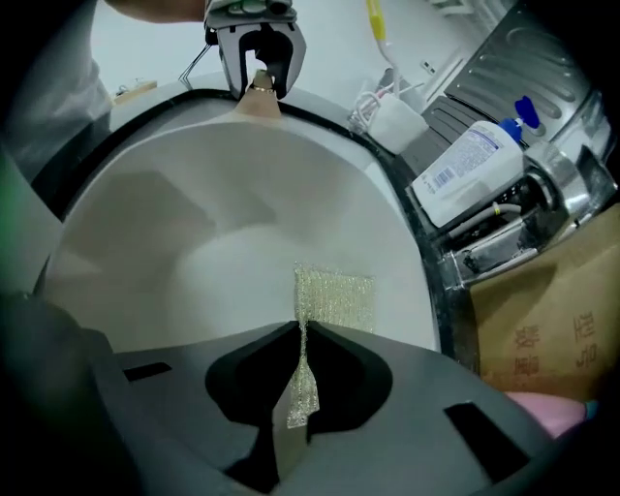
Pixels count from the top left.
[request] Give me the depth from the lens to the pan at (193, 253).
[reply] Its depth is about 0.133 meters.
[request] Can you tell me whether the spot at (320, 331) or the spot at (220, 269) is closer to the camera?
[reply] Going with the spot at (320, 331).
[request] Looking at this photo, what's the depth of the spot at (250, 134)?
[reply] The camera is 0.114 meters from the spot at (250, 134).
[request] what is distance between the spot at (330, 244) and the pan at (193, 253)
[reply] Straight line: 0.150 meters.
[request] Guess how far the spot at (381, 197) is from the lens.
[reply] It's roughly 0.146 meters from the lens.
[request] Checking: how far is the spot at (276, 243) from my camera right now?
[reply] The spot at (276, 243) sits about 0.164 meters away.
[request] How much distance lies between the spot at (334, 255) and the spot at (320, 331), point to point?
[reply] That's roughly 0.084 meters.
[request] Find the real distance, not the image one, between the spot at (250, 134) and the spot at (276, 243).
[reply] My estimate is 0.117 meters.
